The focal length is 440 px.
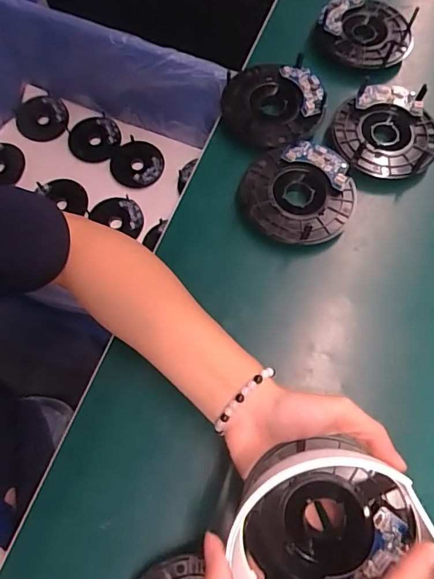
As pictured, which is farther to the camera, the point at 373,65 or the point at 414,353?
the point at 373,65

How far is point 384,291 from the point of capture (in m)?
0.393

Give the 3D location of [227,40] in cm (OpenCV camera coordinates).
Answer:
(2.1, -51.3, 91.1)

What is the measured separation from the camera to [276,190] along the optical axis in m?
0.409

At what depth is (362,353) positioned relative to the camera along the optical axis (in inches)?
14.61

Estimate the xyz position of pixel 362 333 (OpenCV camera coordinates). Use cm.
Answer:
(12.4, 3.8, 37.8)

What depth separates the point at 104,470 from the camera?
0.334 metres

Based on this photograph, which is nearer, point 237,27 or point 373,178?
point 373,178

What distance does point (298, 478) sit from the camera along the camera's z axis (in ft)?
0.922

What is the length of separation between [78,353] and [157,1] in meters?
0.744

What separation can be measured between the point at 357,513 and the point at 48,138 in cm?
87.8

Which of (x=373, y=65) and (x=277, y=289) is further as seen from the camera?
(x=373, y=65)

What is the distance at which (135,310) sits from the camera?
0.327 metres

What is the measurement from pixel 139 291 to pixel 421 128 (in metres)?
0.326

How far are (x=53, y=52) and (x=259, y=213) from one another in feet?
2.057

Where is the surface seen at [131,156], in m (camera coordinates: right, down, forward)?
(-0.171, -0.266, 0.888)

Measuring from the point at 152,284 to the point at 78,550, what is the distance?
201 millimetres

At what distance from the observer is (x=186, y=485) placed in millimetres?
335

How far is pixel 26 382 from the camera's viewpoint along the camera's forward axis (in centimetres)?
94.5

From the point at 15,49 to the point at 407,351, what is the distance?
869 mm

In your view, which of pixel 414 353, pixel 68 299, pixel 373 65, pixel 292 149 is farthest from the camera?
pixel 68 299

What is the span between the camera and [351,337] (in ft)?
1.233

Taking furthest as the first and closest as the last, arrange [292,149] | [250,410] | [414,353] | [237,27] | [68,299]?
1. [237,27]
2. [68,299]
3. [292,149]
4. [414,353]
5. [250,410]
